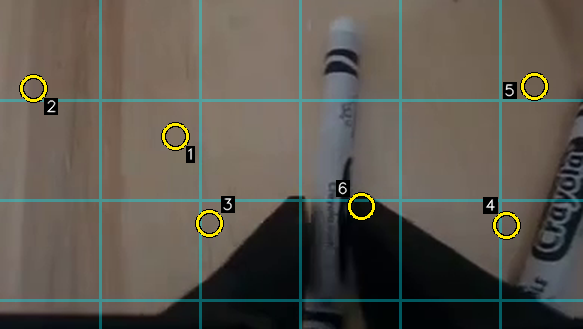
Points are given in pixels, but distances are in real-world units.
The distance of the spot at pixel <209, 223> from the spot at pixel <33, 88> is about 5.5cm.
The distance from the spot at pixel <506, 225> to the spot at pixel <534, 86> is 3.0cm.
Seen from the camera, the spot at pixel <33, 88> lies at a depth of 11.3cm.
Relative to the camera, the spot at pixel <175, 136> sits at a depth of 10.7cm.
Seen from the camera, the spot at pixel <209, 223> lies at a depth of 10.1cm.
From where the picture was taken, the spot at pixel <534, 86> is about 9.9cm away.
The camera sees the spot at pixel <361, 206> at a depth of 9.9cm.
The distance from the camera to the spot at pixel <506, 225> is 9.3cm.
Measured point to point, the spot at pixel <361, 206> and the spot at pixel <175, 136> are 4.3cm apart.
